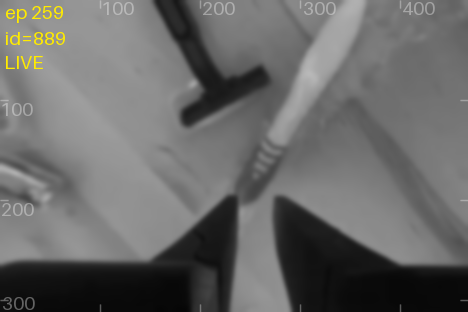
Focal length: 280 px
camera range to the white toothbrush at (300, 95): 0.11 meters.
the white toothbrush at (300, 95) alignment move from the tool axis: Right by 0.01 meters and up by 0.04 meters.
